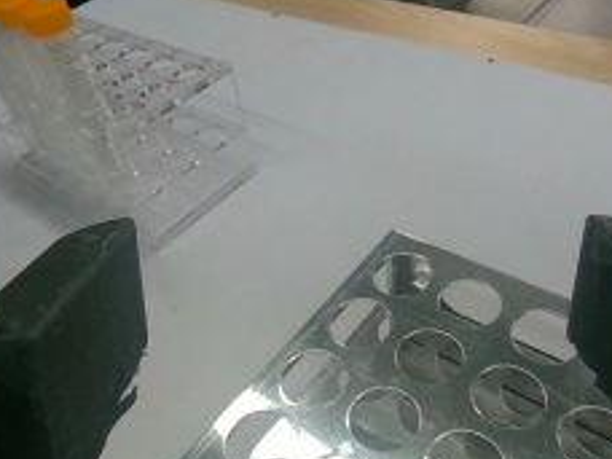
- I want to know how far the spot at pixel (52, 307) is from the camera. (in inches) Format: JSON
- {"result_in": 2.8}
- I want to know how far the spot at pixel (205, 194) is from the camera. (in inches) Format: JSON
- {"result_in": 13.5}
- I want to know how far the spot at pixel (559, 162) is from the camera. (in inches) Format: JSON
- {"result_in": 13.0}
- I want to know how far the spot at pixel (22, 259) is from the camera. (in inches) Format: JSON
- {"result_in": 12.9}
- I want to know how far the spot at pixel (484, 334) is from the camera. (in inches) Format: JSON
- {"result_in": 6.5}
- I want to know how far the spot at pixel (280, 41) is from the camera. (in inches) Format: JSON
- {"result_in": 19.0}
